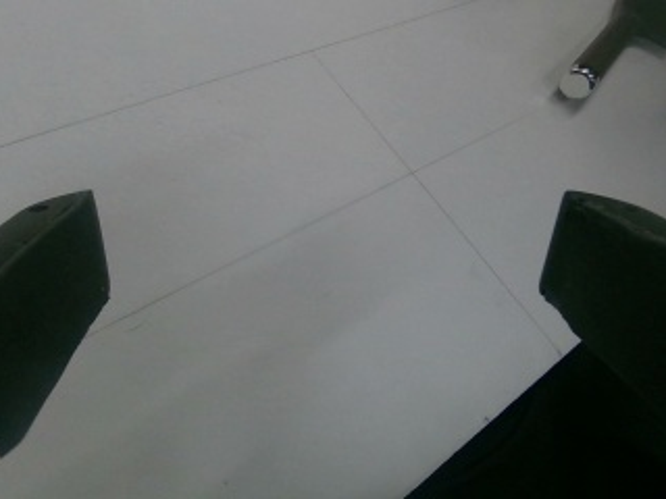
* **point 300,429 camera range:** 161 millimeters
* **which nearer point 517,69 or point 550,342:** Point 550,342
* **Euclidean distance point 550,342 to point 242,163:** 160 millimeters
* **3D distance between point 444,231 and point 300,429:** 113 millimeters
